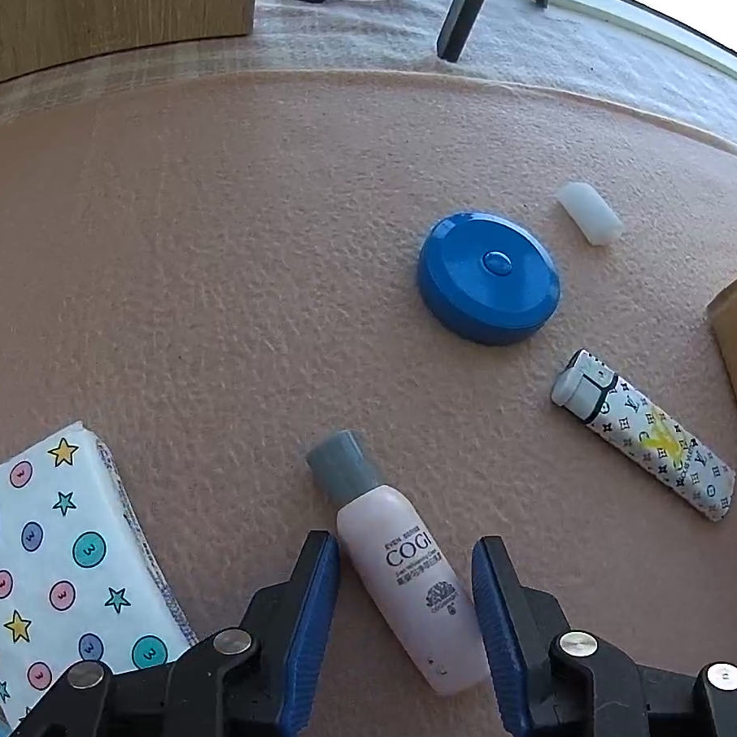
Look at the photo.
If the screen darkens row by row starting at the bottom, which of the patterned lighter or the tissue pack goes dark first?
the tissue pack
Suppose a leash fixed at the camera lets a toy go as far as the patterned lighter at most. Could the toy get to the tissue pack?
yes
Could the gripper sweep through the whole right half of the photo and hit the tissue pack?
no
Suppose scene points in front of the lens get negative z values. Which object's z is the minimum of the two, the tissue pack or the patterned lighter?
the patterned lighter
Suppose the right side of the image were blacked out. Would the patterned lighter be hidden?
yes
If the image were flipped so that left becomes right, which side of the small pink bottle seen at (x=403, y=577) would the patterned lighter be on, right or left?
left
